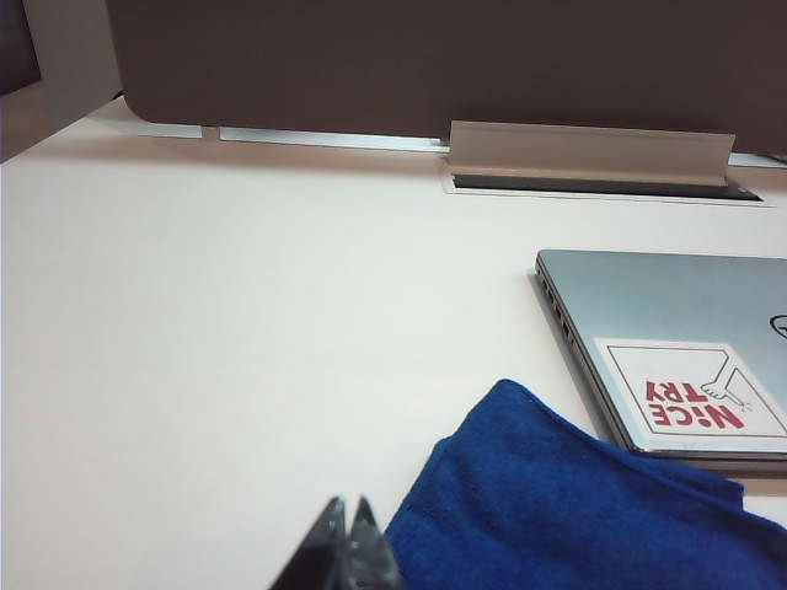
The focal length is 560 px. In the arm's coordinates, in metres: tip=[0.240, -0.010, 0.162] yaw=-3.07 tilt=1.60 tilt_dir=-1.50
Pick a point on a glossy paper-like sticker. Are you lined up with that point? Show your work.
Glossy paper-like sticker: at (695, 391)
Going straight down, the gripper lands: below the image
Offset right in the image ~ 0.182 m
Offset up in the image ~ 0.200 m
Image right, in the arm's axes = (cos(yaw), sin(yaw)) = (cos(-3.07), sin(-3.07)) = (-0.997, -0.072)
Image up, in the arm's axes = (-sin(yaw), cos(yaw)) = (0.072, -0.997)
Move = offset right * image right + offset up * image up = 0.182 * (-0.997, -0.072) + 0.200 * (0.072, -0.997) = (-0.167, -0.213) m
Target = tip + move = (0.240, -0.010) + (-0.167, -0.213) = (0.073, -0.223) m
Distance to move = sqrt((-0.167)**2 + (-0.213)**2) = 0.271 m
Lined up (within 0.02 m)? 0.271 >= 0.02, so no
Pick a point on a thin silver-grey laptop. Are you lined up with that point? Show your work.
Thin silver-grey laptop: at (676, 346)
Going straight down, the gripper lands: below the image
Offset right in the image ~ 0.188 m
Offset up in the image ~ 0.244 m
Image right, in the arm's axes = (cos(yaw), sin(yaw)) = (cos(-3.07), sin(-3.07)) = (-0.997, -0.072)
Image up, in the arm's axes = (-sin(yaw), cos(yaw)) = (0.072, -0.997)
Move = offset right * image right + offset up * image up = 0.188 * (-0.997, -0.072) + 0.244 * (0.072, -0.997) = (-0.170, -0.257) m
Target = tip + move = (0.240, -0.010) + (-0.170, -0.257) = (0.070, -0.267) m
Distance to move = sqrt((-0.170)**2 + (-0.257)**2) = 0.308 m
Lined up (within 0.02 m)? 0.308 >= 0.02, so no
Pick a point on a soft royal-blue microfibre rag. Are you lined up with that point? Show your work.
Soft royal-blue microfibre rag: at (578, 518)
Going straight down, the gripper lands: below the image
Offset right in the image ~ 0.091 m
Offset up in the image ~ 0.112 m
Image right, in the arm's axes = (cos(yaw), sin(yaw)) = (cos(-3.07), sin(-3.07)) = (-0.997, -0.072)
Image up, in the arm's axes = (-sin(yaw), cos(yaw)) = (0.072, -0.997)
Move = offset right * image right + offset up * image up = 0.091 * (-0.997, -0.072) + 0.112 * (0.072, -0.997) = (-0.083, -0.118) m
Target = tip + move = (0.240, -0.010) + (-0.083, -0.118) = (0.157, -0.128) m
Distance to move = sqrt((-0.083)**2 + (-0.118)**2) = 0.144 m
Lined up (within 0.02 m)? 0.144 >= 0.02, so no
